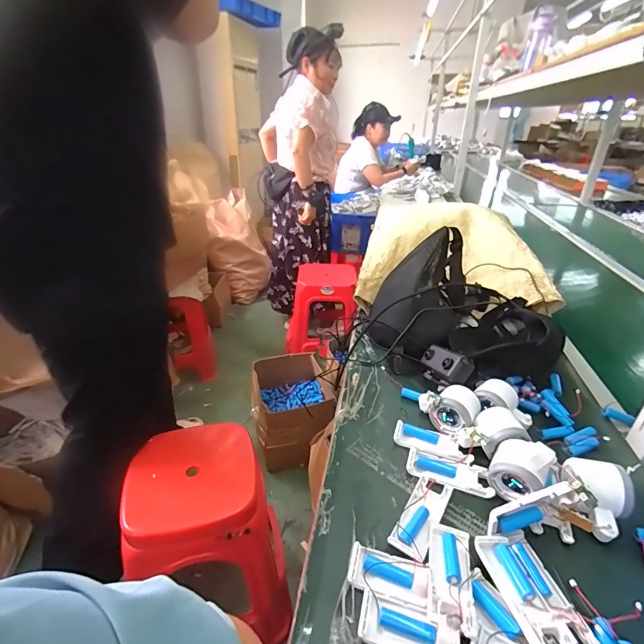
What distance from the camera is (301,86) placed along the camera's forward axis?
1521 mm

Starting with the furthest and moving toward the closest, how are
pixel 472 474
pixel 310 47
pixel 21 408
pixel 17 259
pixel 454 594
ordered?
pixel 310 47, pixel 21 408, pixel 17 259, pixel 472 474, pixel 454 594

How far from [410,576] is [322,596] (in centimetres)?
8.6

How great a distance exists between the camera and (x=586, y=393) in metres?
0.62

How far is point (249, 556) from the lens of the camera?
0.74m

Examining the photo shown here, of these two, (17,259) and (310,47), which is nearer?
(17,259)

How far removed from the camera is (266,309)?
2.29 m

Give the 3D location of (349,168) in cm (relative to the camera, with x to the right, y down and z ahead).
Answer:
(16.7, -93.6, 229.0)

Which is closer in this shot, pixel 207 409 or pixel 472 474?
pixel 472 474

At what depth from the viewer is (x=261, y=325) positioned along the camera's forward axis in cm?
227.2

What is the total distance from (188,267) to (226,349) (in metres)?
0.80

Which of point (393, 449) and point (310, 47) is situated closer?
point (393, 449)

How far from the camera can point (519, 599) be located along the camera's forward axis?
1.141 ft

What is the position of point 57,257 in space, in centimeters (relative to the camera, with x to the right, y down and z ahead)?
(-46.9, -11.5, 66.5)

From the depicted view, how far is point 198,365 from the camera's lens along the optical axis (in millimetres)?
1749

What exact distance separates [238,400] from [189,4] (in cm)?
135.2

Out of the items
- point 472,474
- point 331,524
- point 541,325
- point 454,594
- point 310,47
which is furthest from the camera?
point 310,47

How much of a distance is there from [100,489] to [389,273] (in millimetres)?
904

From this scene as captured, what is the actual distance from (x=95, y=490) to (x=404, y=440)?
856mm

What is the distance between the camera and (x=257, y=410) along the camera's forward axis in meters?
1.29

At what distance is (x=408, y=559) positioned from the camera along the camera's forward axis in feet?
1.26

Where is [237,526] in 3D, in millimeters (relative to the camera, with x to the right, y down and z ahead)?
(-166, 403, 740)

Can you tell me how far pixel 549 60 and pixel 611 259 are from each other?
1524 mm
